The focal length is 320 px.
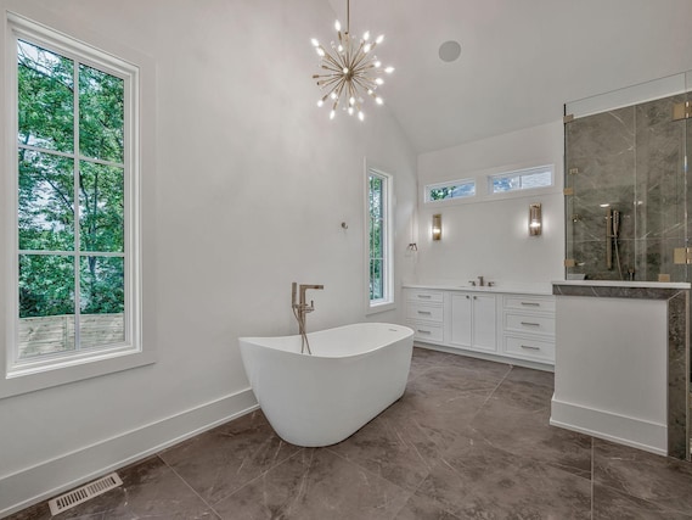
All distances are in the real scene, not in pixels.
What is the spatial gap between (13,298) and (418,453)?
2.46 meters

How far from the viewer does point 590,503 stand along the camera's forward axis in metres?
1.64

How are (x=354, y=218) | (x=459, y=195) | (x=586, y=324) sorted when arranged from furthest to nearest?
(x=459, y=195) → (x=354, y=218) → (x=586, y=324)

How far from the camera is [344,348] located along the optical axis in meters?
3.14

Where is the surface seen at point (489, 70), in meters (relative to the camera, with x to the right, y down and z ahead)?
(1.65, -2.20, 3.73)

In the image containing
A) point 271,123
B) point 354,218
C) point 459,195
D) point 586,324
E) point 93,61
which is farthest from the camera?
point 459,195

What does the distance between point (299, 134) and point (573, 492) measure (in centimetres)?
329

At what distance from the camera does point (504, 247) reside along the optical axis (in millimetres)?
4304

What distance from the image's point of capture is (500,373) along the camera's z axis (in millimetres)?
3570

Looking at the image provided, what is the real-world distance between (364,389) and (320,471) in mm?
596

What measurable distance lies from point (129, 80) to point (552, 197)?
440cm

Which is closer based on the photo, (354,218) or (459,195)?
(354,218)

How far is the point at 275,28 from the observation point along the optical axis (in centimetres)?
291

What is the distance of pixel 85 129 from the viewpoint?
6.25ft

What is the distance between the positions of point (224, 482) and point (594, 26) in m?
4.81

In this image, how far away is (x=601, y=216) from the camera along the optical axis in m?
2.79

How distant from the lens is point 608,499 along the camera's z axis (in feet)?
5.47

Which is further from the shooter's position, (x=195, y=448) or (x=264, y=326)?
(x=264, y=326)

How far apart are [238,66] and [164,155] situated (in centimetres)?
105

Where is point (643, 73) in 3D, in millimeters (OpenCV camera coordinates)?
(2991, -1871, 3282)

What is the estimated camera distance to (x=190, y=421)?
223 cm

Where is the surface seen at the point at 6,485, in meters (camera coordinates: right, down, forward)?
(-1.67, 1.11, 1.52)

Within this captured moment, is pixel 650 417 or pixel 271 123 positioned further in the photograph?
pixel 271 123
